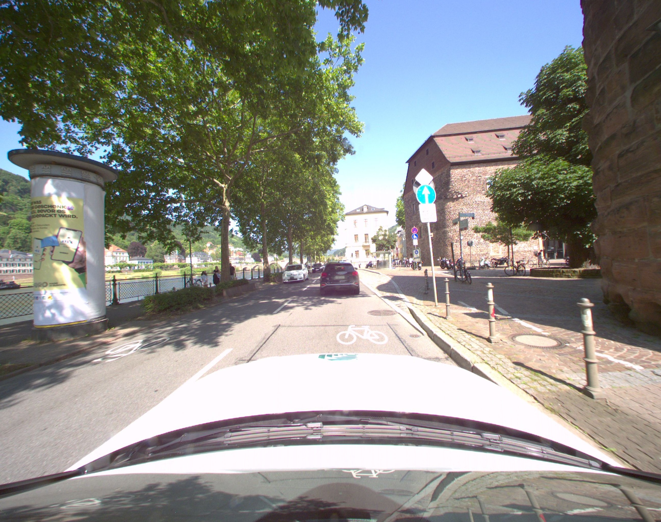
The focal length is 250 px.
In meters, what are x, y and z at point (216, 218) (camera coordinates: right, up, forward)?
(-10.67, 3.62, 22.21)

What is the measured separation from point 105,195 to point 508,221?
18493 millimetres

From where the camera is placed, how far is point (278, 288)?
16.4m

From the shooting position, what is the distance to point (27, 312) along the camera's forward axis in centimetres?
788

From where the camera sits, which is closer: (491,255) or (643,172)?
(643,172)

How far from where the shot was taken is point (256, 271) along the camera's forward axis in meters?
30.3

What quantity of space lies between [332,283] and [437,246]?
1281 inches

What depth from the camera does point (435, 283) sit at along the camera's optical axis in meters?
13.2

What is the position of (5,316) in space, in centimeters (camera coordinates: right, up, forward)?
(-994, -168, 745)

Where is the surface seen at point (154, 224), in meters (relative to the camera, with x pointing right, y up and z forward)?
(-10.86, 2.09, 14.90)

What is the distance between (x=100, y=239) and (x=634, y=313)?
1115 cm

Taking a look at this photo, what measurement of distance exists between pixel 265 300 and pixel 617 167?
10.8 m

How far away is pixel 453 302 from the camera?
718 cm

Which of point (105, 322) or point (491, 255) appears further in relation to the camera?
point (491, 255)

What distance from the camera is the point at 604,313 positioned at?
194 inches

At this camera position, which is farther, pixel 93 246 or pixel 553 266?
pixel 553 266

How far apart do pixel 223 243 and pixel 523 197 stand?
16.7 metres

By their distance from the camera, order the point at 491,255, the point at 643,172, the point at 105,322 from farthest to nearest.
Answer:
1. the point at 491,255
2. the point at 105,322
3. the point at 643,172

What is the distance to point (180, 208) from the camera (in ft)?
60.4

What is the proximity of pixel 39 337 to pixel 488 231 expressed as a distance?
31.2m

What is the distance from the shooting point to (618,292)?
4.04 meters

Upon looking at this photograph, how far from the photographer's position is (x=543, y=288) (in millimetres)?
8702

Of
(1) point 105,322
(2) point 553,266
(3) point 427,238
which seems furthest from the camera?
(3) point 427,238
